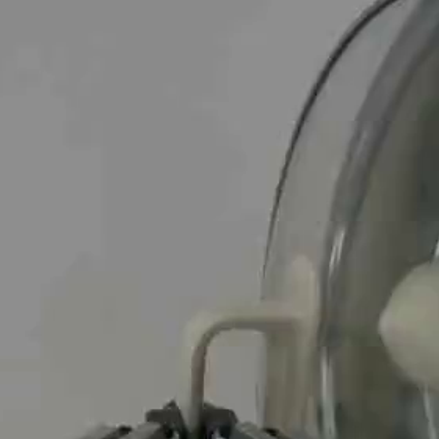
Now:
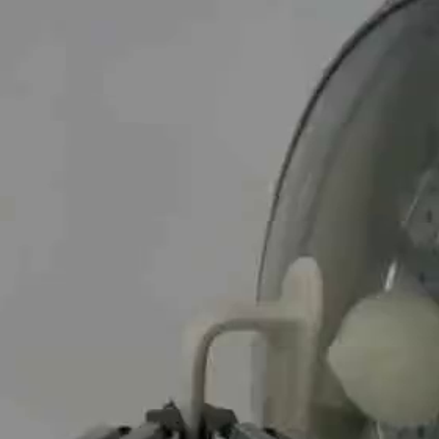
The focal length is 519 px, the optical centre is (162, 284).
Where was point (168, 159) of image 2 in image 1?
[209, 146]
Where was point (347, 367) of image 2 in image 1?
[397, 336]
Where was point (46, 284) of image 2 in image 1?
[88, 269]
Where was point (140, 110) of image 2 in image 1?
[182, 98]
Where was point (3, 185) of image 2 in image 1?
[49, 172]
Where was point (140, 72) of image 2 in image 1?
[182, 61]
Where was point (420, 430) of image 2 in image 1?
out of view
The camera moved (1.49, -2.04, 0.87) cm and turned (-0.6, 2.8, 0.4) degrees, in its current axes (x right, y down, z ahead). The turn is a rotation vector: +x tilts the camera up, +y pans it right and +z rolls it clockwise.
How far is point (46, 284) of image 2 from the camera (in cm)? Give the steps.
In image 1: (88, 269)
Lens distortion: small
Corrected for the turn = (88, 269) rotated by (0.6, -2.8, -0.4) degrees = (62, 264)
Shift in y = 264 − 284 = -20 px
Pixels from centre = 264 − 284 = -20 px
Depth = (focal length × move down − pixels from centre × move ahead) / shift = (519 × (-2.04) − (-20) × 0.87) / (-20) = (-1058.76 − (-17.4)) / (-20) = -1041.36 / (-20) = 52.1 cm
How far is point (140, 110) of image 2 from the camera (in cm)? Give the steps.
In image 1: (182, 98)
Lens distortion: small
Corrected for the turn = (182, 98) rotated by (0.6, -2.8, -0.4) degrees = (155, 92)
Shift in y = 92 − 110 = -18 px
Pixels from centre = 92 − 284 = -192 px
Depth = (focal length × move down − pixels from centre × move ahead) / shift = (519 × (-2.04) − (-192) × 0.87) / (-18) = (-1058.76 − (-167.04)) / (-18) = -891.72 / (-18) = 49.5 cm
